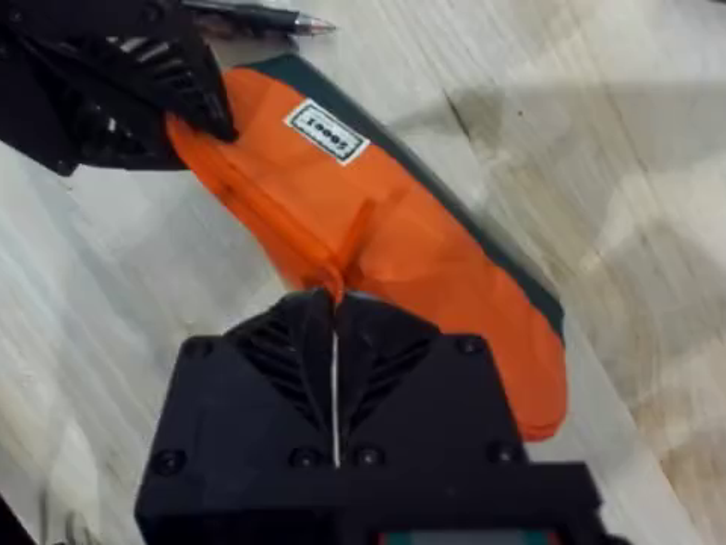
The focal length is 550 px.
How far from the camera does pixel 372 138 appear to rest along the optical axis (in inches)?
11.29

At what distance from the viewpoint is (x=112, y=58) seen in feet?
0.665

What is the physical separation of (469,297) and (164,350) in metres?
0.226

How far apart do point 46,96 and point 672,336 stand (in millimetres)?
312

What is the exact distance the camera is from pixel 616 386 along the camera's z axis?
1.021 feet

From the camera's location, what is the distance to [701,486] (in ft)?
1.045

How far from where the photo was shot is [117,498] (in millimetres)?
406

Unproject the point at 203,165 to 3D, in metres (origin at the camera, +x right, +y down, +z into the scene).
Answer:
(-0.065, -0.044, 0.222)

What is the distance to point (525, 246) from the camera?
29.9cm

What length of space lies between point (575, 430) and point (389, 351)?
20.5cm

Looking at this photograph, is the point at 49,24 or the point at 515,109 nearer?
the point at 49,24

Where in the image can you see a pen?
[256,18]

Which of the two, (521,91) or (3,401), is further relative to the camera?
(3,401)

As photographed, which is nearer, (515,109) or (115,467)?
(515,109)

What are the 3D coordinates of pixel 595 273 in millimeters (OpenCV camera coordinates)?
(121, 0, 296)

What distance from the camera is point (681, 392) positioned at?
30.6 centimetres

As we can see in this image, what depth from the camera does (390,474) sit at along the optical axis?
0.116 m

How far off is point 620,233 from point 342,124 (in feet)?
0.497
